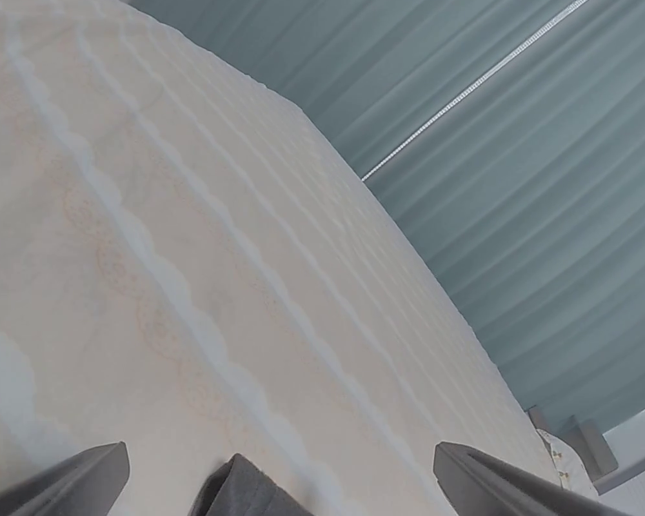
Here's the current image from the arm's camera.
**Question:** Could you estimate how far point (337,226) is from the camera, in mm?
**Answer:** approx. 413 millimetres

**Question:** Work out how far point (405,113) is from the camera's viewpoint. Answer in mm.
**Answer:** approx. 1242 millimetres

**Question:** Can you tell how far point (338,272) is from the camera, in mm?
**Answer:** approx. 309 millimetres

**Question:** What depth does the camera see point (545,318) at, in mm?
**Answer:** approx. 1254 millimetres

**Question:** Could you estimate how far point (559,271) is from the camera, in mm?
**Answer:** approx. 1208 millimetres

**Question:** what is distance of point (243,159) to the camera
Answer in mm.
**Answer:** approx. 303 millimetres

**Question:** Depth to point (259,96), please. Answer in mm.
**Answer:** approx. 639 millimetres

